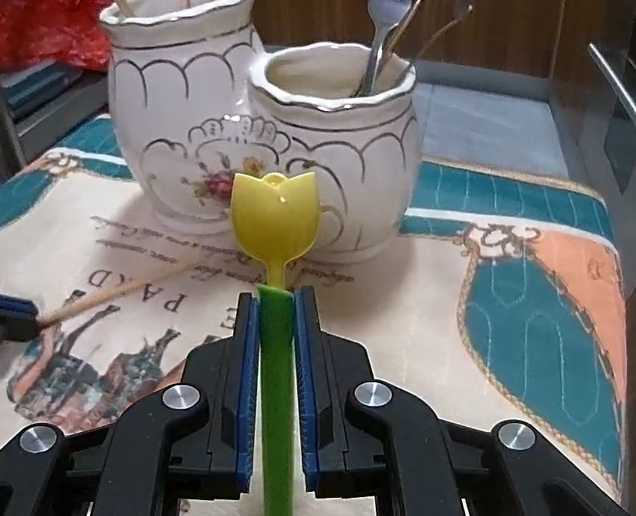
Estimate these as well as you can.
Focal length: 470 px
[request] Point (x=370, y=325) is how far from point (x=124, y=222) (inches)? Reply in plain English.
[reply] About 6.6 in.
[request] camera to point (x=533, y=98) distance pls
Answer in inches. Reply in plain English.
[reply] 58.5 in, roughly.
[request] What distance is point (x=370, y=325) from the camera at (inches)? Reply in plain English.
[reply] 8.8 in or so.
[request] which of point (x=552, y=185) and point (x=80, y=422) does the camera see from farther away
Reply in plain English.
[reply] Point (x=552, y=185) is the farther one.
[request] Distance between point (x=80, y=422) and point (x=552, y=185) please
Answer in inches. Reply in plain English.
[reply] Just about 12.6 in.
